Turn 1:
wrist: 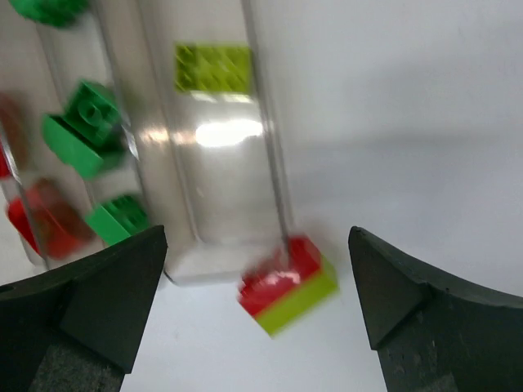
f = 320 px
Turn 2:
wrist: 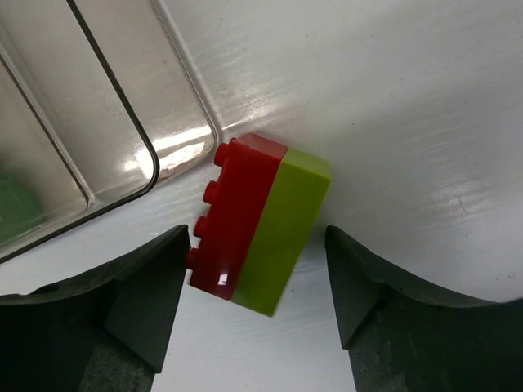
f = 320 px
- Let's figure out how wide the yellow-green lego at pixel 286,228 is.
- 0.019 meters
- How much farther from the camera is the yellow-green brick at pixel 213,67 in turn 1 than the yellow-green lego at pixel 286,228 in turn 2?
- 0.082 meters
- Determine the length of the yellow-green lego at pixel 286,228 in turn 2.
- 0.067 meters
